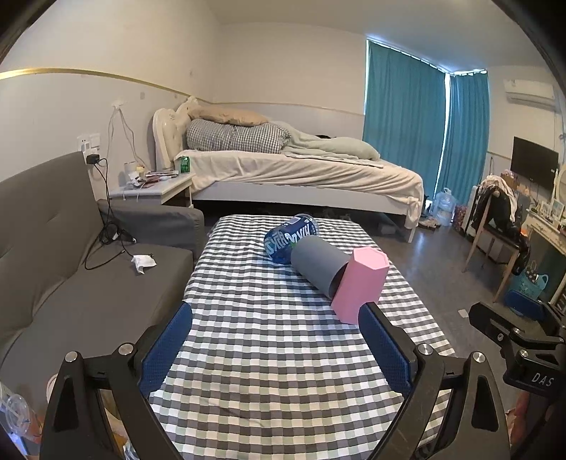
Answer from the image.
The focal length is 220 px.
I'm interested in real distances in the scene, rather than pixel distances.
distance from the spot at pixel <437, 197> to the spot at pixel <210, 356> is roughly 3.2 metres
The range from the camera to the spot at pixel <437, 197> is 2.4 metres.
The real-world distance between the spot at pixel <143, 245> and the spot at pixel <370, 167> is approximately 1.5 metres.
From the camera's viewpoint, the closer of the spot at pixel <143, 245> and the spot at pixel <303, 124> is the spot at pixel <143, 245>.
The spot at pixel <303, 124> and the spot at pixel <178, 156> sit about 1.9 metres from each other.
The depth offset of the spot at pixel <350, 166> relative to the spot at pixel <210, 356> is 1.3 metres.
Looking through the camera, the spot at pixel <370, 167> is about 1.5 metres away.
The spot at pixel <178, 156> appears at a camera distance of 1.4 metres.
